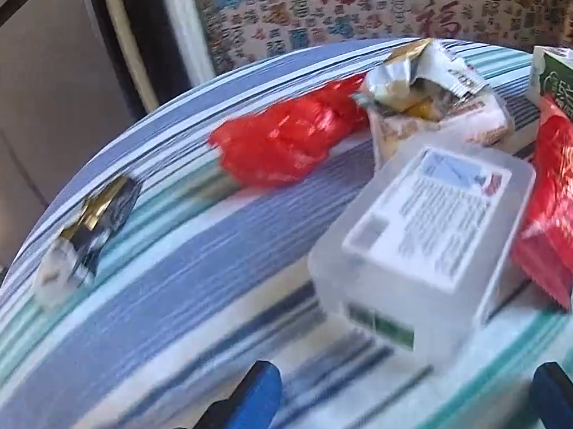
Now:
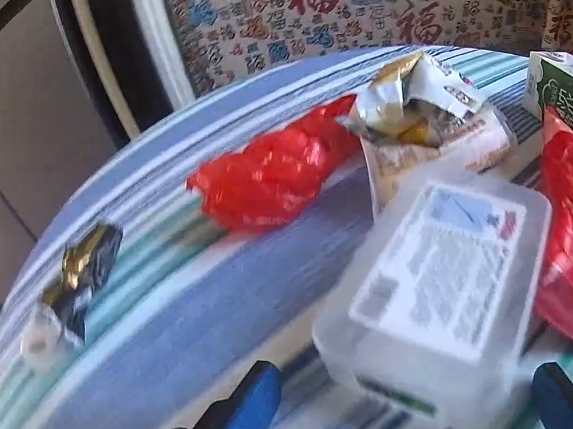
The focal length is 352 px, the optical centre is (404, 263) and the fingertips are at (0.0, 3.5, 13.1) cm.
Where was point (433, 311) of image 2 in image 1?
[417, 246]
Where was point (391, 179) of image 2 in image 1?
[393, 146]
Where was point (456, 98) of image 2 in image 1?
[459, 80]
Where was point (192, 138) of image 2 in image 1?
[213, 109]
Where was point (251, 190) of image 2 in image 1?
[266, 147]
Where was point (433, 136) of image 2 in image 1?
[436, 113]
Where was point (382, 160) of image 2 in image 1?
[386, 129]
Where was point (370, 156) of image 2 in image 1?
[376, 125]
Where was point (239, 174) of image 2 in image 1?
[256, 132]
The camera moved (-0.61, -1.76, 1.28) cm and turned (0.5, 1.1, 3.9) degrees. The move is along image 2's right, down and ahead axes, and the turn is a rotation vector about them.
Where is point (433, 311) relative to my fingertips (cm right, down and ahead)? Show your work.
Same point in image 1: (417, 246)
Lens distortion: small
Corrected for the turn = (417, 246) rotated by (-0.5, -1.1, -3.9) degrees = (409, 248)
Shift in y = 248 - 311 = -63 px
Pixels from centre = 248 - 263 = -15 px
Depth = (focal length × move down - pixels from centre × move ahead) / shift = (352 × (-1.76) - (-15) × 1.28) / (-63) = (-619.52 - (-19.2)) / (-63) = -600.32 / (-63) = 9.5 cm
Right of the camera = (x - centre x) × depth / focal length = (433 - 404) × 9.5 / 352 = 0.8 cm
Down from the camera = (y - centre y) × depth / focal length = (311 - 263) × 9.5 / 352 = 1.3 cm
From the fingertips = (right, down, depth) - fingertips = (0.8, 1.3, 9.5) - (0.0, 3.5, 13.1) = (0.8, -2.2, -3.6) cm
Is that point where the fingertips would close? no
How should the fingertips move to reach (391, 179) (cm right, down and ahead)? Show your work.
Same point in image 1: (393, 146)
Lens distortion: too large to triangulate
Depth by eye ≈ 14.9 cm
Right of the camera = (x - centre x) × depth / focal length = (391 - 404) × 14.9 / 352 = -0.6 cm
Down from the camera = (y - centre y) × depth / focal length = (179 - 263) × 14.9 / 352 = -3.6 cm
From the fingertips = (right, down, depth) - fingertips = (-0.6, -3.6, 14.9) - (0.0, 3.5, 13.1) = (-0.6, -7.1, 1.8) cm
Is that point where the fingertips would close? no
